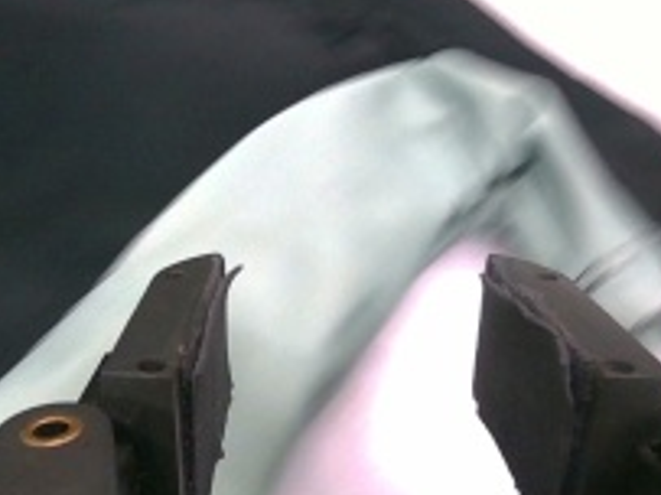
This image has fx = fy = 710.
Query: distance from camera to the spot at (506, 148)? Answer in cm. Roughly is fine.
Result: Roughly 20 centimeters.
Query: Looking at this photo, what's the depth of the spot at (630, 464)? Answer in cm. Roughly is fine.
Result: The depth is 7 centimeters.
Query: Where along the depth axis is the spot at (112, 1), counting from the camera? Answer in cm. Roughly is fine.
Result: Depth: 24 centimeters.
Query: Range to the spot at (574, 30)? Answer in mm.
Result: About 271 millimeters from the camera.
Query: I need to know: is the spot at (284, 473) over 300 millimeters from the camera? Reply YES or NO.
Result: NO.
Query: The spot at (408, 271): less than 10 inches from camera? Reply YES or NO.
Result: YES.
